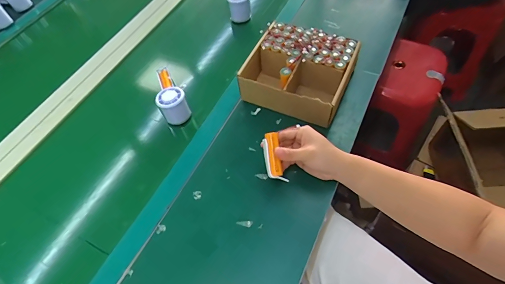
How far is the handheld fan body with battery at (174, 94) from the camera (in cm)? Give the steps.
Edges: (156, 70), (186, 121)
Actual size: about 12.4 cm
Apparent size = sqrt((186 - 156)^2 + (121 - 70)^2) = 59 px
Focal length: about 300 px
Depth = focal length * actual size / apparent size = 300 * 12.4 / 59 = 63.1 cm
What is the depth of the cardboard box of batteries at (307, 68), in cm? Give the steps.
Edges: (249, 54), (346, 87)
Actual size: about 21.0 cm
Apparent size = sqrt((346 - 249)^2 + (87 - 54)^2) = 102 px
Depth = focal length * actual size / apparent size = 300 * 21.0 / 102 = 61.8 cm
